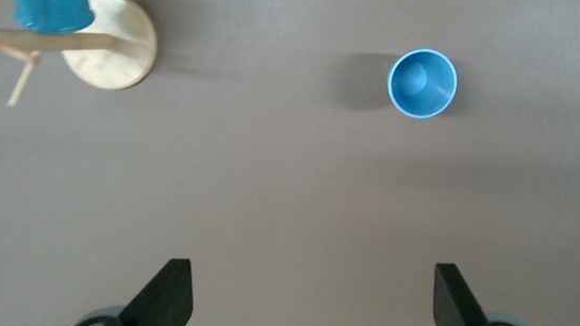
the plain light-blue blue cup near (423, 78) height off gripper centerline, wrist view ... 9.8 cm up.
axial distance tip to the plain light-blue blue cup near (423, 78) ... 41.8 cm.
the plain light-blue blue cup near (423, 78) left/right of gripper ... Right.
